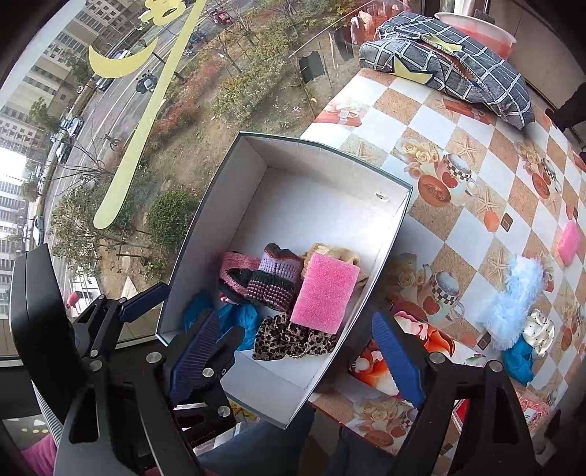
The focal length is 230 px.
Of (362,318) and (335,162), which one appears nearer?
(335,162)

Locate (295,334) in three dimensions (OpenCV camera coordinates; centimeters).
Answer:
(-0.1, 9.9, 25.3)

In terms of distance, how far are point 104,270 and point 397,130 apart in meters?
2.290

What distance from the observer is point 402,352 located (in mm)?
78

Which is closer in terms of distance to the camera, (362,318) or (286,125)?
(362,318)

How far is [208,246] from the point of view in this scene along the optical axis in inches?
11.10

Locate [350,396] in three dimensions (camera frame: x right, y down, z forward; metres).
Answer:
(0.078, 0.207, 0.265)

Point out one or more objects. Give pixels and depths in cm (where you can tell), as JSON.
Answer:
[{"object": "grey grid cushion", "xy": [451, 62]}, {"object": "small pink sponge", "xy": [570, 238]}, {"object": "dotted white cloth", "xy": [538, 330]}, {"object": "checked tablecloth", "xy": [458, 147], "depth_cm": 25.2}]

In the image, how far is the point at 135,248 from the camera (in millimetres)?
1380

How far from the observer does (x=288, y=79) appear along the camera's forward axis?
1223mm

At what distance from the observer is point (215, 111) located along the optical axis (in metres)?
1.358

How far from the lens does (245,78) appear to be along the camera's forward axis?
4.381ft

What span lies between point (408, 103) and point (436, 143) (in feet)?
0.283

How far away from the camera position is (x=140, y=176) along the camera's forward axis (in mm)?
1496

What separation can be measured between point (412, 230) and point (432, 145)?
0.141m

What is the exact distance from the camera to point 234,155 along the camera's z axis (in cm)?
24.6

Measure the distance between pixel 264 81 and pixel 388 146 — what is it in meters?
1.494

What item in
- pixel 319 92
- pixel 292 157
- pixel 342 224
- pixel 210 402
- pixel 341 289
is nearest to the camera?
pixel 210 402
